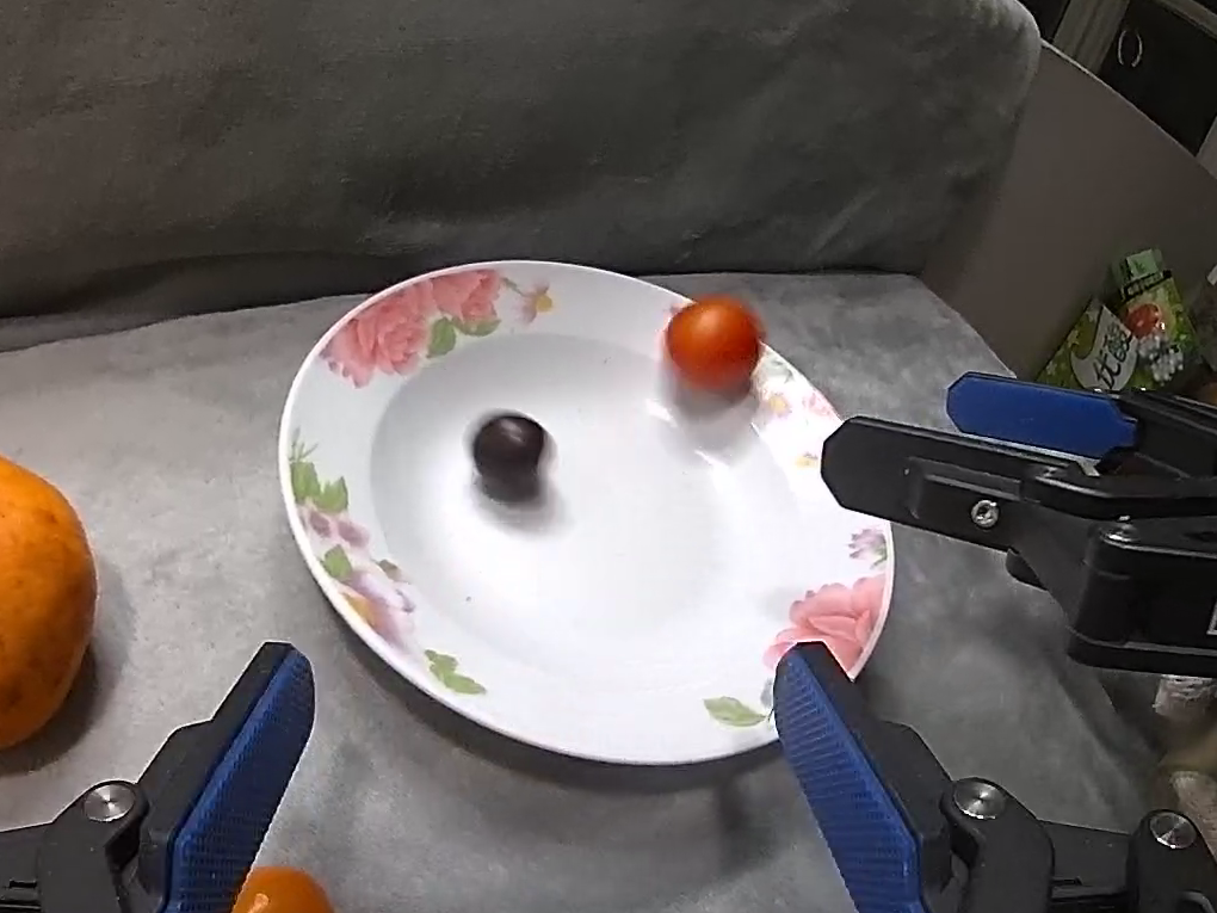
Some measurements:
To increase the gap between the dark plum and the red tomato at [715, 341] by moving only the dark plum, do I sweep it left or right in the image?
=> Left
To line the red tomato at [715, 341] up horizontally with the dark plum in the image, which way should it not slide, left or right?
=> Right
